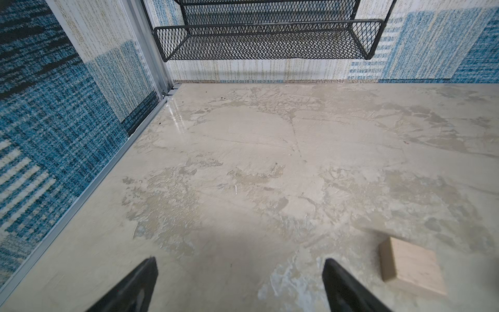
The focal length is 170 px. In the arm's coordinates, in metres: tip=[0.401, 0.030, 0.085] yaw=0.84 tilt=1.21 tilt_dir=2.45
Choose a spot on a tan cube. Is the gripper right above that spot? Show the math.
Tan cube: pixel (413, 267)
Going straight down, the gripper lands at: (245, 278)
Error right in the image ≈ 0.127 m
Error up in the image ≈ 0.001 m
Image right, in the arm's axes = (cos(yaw), sin(yaw)) = (cos(0.84), sin(0.84)) = (0.667, 0.745)
Image up, in the arm's axes = (-sin(yaw), cos(yaw)) = (-0.745, 0.667)
Move = error right * image right + error up * image up = 0.127 * (0.667, 0.745) + 0.001 * (-0.745, 0.667) = (0.084, 0.095) m
Target = tip + move = (0.401, 0.030) + (0.084, 0.095) = (0.485, 0.125) m
Length of the move = sqrt(0.084^2 + 0.095^2) = 0.127 m
Lined up (within 0.02 m)? 0.127 >= 0.02, so no
